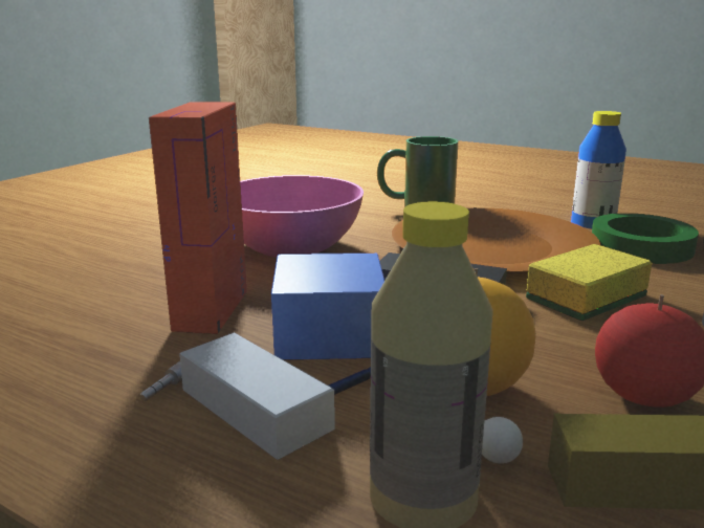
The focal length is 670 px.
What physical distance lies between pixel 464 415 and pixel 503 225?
52.1 cm

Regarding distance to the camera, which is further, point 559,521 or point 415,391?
point 559,521

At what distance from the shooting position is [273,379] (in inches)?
16.61

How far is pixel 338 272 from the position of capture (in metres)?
0.529

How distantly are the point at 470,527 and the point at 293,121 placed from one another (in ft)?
6.294

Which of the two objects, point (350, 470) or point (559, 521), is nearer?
point (559, 521)

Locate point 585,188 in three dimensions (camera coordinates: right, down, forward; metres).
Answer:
(0.277, -0.090, 0.810)

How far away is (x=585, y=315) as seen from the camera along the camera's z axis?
1.882ft

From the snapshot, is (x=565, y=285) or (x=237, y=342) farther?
(x=565, y=285)

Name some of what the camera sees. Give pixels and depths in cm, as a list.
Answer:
- bowl (298,225): 66.5 cm
- sponge (588,281): 56.9 cm
- box (199,213): 51.5 cm

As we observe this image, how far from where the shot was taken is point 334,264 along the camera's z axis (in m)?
0.547

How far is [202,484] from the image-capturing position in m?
0.375

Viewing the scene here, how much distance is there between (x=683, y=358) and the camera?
417 mm

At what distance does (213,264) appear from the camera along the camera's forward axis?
530mm

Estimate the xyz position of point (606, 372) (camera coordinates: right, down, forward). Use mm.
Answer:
(166, 71, 445)

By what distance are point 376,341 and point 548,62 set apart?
264.1cm

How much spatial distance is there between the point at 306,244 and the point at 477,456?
38.3cm

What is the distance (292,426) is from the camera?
1.299ft
